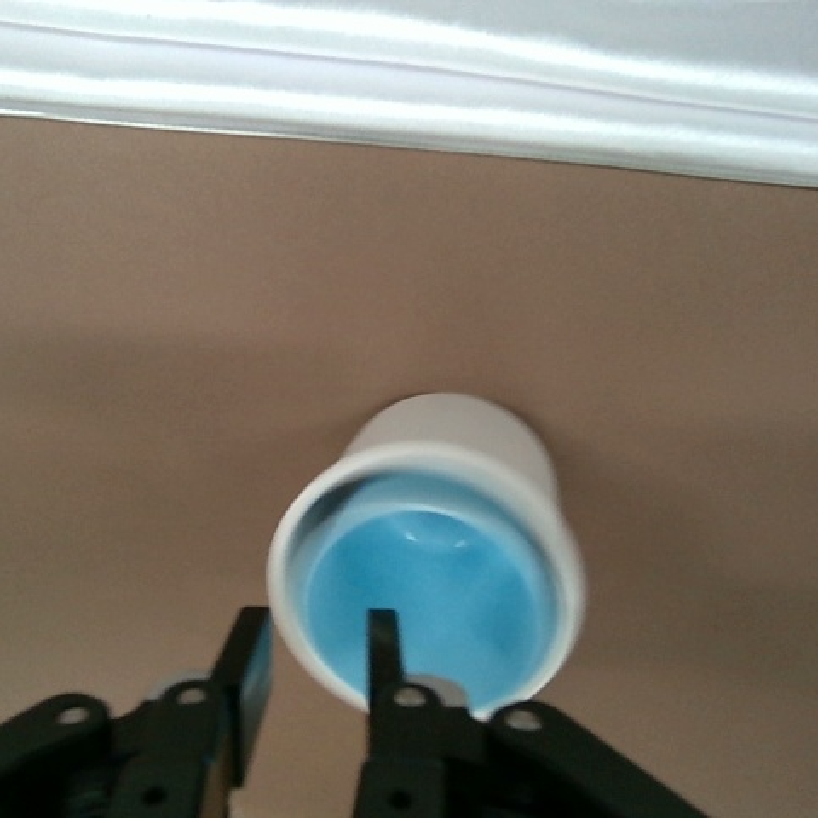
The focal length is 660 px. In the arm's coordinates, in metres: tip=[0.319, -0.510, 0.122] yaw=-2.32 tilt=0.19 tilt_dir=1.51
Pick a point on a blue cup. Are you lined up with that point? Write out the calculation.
Blue cup: at (438, 581)
Going straight down, the gripper lands at: (346, 584)
Error right in the image ≈ 0.028 m
Error up in the image ≈ -0.002 m
Image right, in the arm's axes = (cos(yaw), sin(yaw)) = (cos(-2.32), sin(-2.32)) = (-0.681, -0.732)
Image up, in the arm's axes = (-sin(yaw), cos(yaw)) = (0.732, -0.681)
Move = error right × image right + error up × image up = 0.028 × (-0.681, -0.732) + (-0.002) × (0.732, -0.681) = (-0.021, -0.019) m
Goal = tip + move = (0.319, -0.510) + (-0.021, -0.019) = (0.298, -0.529) m
Length of the move = √((-0.021)² + (-0.019)²) = 0.028 m
Lined up (within 0.02 m)? 0.028 ≥ 0.02, so no
